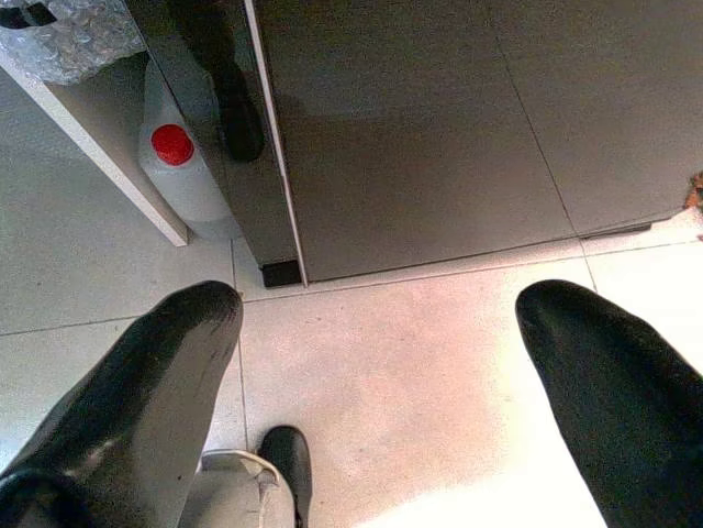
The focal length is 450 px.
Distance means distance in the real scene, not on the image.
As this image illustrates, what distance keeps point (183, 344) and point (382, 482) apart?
0.593 meters

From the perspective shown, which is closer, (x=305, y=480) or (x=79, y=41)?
(x=79, y=41)

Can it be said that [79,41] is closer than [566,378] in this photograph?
No

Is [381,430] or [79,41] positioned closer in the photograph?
[79,41]

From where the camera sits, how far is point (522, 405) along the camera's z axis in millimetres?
626

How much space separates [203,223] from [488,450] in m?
0.525

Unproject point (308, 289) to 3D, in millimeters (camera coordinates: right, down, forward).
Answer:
(-65, 46, 665)

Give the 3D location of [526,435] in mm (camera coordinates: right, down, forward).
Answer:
(242, 243, 614)

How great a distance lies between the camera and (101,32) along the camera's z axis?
0.988ft

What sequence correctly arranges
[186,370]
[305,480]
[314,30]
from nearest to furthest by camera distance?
[186,370] → [314,30] → [305,480]

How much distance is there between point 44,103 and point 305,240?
0.975ft

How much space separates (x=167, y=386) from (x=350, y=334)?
23.22 inches

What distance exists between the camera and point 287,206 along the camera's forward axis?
1.492 feet

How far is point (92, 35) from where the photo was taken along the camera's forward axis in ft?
0.992

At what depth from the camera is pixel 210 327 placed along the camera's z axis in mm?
85

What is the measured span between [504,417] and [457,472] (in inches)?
3.93

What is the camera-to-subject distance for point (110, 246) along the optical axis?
2.183ft

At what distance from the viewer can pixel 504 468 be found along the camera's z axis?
0.600 m

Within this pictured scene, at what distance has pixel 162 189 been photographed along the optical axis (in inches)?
23.21

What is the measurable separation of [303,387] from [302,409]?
1.15 inches

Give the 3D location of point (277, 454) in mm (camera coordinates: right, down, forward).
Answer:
(-95, 249, 564)

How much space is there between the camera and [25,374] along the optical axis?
61.1cm

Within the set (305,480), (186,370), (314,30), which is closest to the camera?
(186,370)
